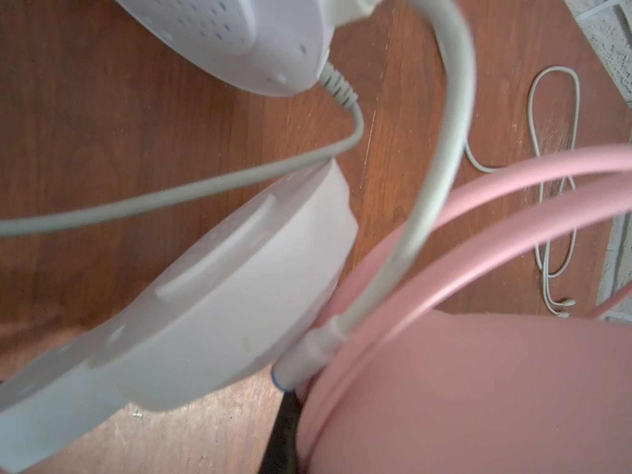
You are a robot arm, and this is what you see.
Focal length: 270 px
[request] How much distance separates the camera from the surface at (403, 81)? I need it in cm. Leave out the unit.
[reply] 20.8
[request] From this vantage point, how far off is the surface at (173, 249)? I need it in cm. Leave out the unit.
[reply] 13.4
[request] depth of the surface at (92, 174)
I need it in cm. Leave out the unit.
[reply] 11.5
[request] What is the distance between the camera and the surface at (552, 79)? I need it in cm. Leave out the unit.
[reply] 33.1
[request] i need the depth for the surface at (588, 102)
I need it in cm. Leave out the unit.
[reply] 39.3
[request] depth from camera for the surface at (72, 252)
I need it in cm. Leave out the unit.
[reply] 11.3
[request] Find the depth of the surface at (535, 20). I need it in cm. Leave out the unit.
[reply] 29.9
